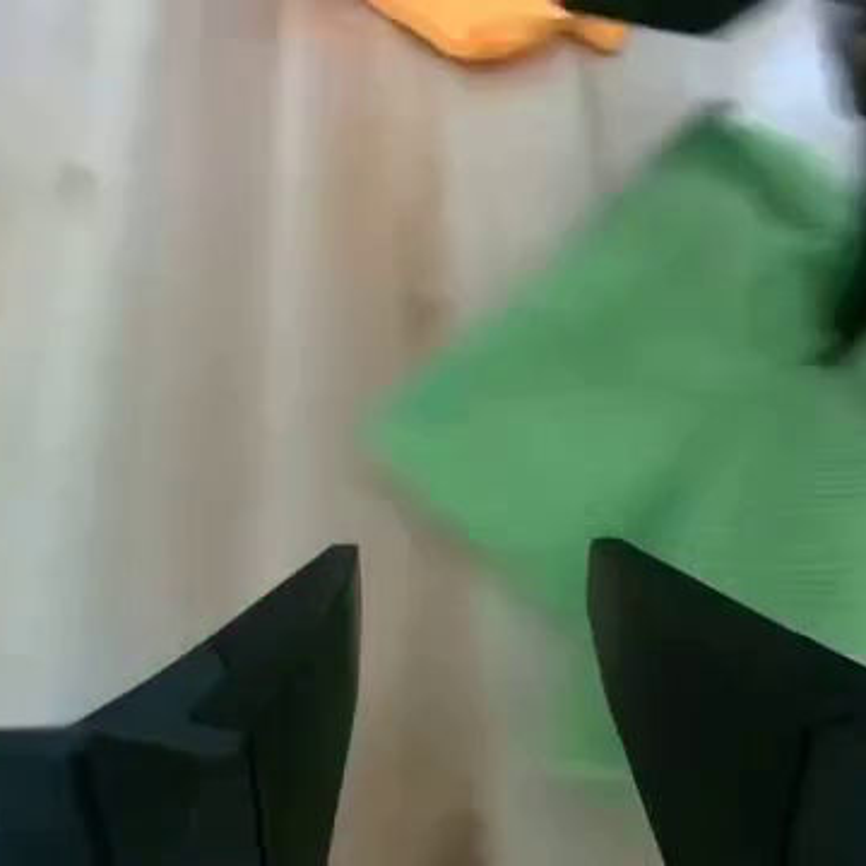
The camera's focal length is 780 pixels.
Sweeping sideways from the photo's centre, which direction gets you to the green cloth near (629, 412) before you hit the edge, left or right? Right.
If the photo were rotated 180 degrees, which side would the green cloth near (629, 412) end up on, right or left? Left.
